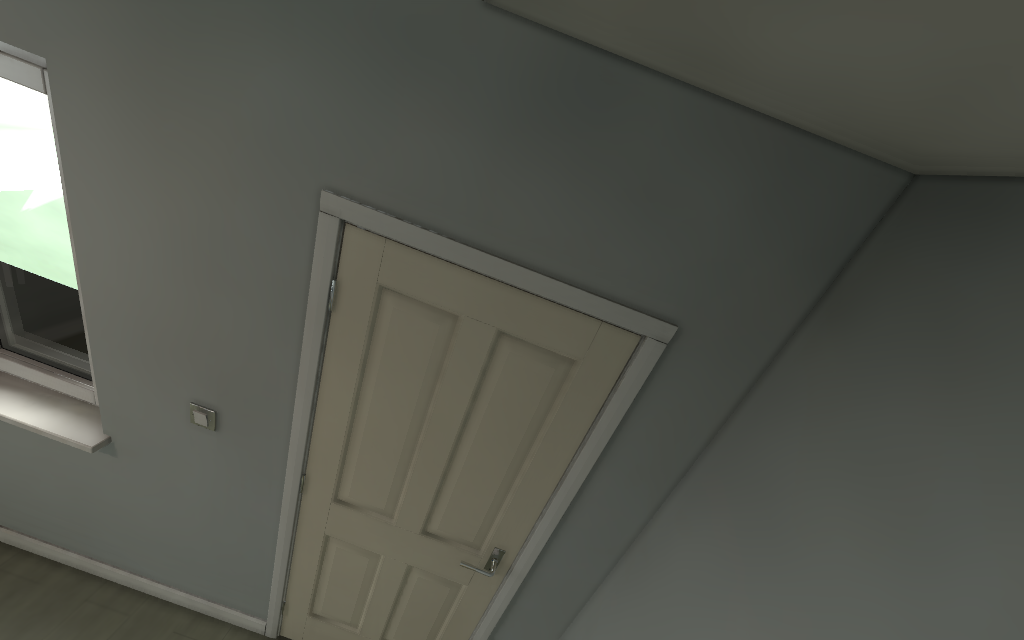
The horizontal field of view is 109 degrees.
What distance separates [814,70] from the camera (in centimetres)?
47.8

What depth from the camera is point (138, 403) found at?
4.008ft

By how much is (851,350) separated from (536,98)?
2.587 ft

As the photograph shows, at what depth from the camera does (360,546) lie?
4.488 feet

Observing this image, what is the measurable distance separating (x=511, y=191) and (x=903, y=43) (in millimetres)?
597

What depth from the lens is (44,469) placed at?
4.680ft

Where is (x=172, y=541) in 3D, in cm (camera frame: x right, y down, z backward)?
(-139.4, 90.9, -150.5)

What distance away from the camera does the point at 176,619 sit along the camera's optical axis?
162.6cm

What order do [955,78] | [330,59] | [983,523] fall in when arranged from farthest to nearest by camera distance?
[330,59] → [983,523] → [955,78]

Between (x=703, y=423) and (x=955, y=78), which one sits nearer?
(x=955, y=78)

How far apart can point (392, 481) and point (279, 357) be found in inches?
21.01

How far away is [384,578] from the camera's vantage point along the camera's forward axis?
4.676ft

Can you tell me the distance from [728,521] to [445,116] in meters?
1.097

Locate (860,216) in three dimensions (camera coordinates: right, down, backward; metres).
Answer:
(0.713, -0.212, -0.750)

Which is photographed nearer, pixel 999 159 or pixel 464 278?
pixel 999 159

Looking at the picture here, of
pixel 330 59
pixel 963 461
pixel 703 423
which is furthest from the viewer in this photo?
pixel 703 423

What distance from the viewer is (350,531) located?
4.402 feet

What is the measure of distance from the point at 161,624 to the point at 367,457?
1.432 m

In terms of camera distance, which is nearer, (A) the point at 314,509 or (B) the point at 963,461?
(B) the point at 963,461

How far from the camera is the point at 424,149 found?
80.6cm

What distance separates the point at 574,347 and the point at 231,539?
5.186ft

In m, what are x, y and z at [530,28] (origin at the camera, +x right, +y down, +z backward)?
(0.035, -0.556, -0.699)

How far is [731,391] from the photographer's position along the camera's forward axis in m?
0.935
